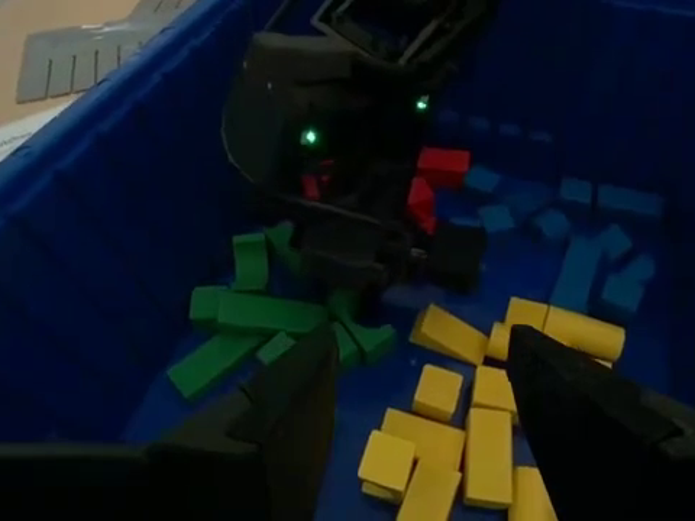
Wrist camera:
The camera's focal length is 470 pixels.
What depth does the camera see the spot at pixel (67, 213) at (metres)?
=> 0.273 metres.
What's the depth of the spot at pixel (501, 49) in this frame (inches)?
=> 15.5 inches.
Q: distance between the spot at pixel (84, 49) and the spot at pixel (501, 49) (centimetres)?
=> 65.7 centimetres.
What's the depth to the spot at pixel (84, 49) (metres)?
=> 0.748 metres.
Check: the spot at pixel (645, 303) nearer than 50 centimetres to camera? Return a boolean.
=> True
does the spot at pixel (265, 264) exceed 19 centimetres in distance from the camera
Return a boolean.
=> True
